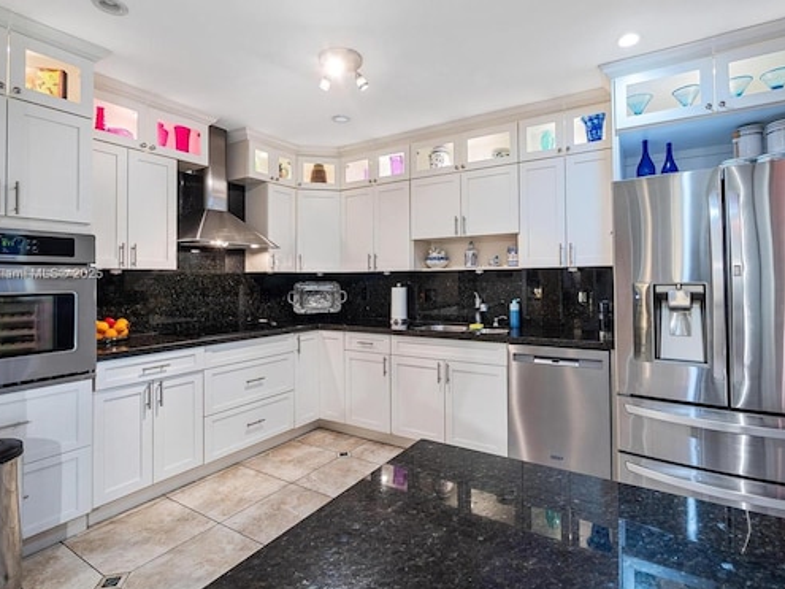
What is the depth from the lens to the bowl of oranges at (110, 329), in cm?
285.5
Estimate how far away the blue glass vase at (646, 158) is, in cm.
269.7
